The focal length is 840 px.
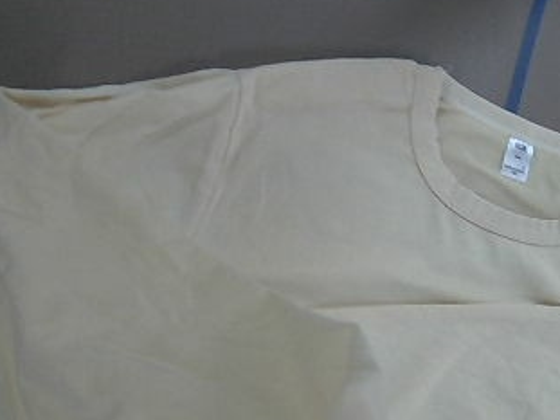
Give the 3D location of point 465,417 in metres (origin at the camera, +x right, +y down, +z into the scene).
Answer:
(0.117, 0.131, 0.514)

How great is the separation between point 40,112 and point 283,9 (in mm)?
151

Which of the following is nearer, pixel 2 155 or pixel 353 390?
pixel 353 390

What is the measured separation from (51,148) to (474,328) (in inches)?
10.91

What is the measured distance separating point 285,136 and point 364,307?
11.2cm

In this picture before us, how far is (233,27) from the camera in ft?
1.608

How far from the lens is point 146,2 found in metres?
0.476

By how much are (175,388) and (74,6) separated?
0.910ft

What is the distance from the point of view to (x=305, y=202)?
49.6 centimetres

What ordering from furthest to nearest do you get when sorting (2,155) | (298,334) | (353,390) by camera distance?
(2,155) → (298,334) → (353,390)

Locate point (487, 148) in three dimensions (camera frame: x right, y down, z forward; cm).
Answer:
(13.5, -4.0, 54.0)

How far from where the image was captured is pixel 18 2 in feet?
1.490

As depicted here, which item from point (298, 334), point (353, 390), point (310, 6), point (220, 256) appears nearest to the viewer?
point (353, 390)

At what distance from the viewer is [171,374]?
25.5cm

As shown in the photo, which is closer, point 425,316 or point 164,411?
point 164,411

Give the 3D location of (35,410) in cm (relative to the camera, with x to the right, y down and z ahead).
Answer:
(-7.7, 6.4, 27.2)

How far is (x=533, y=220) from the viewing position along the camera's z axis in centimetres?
54.8

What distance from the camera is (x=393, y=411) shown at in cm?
49.3

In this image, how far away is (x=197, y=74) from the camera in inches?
18.83

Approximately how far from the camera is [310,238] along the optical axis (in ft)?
1.623

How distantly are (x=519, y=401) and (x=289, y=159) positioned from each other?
0.218 metres

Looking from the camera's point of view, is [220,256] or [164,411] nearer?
[164,411]

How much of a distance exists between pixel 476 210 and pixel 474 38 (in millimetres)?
111
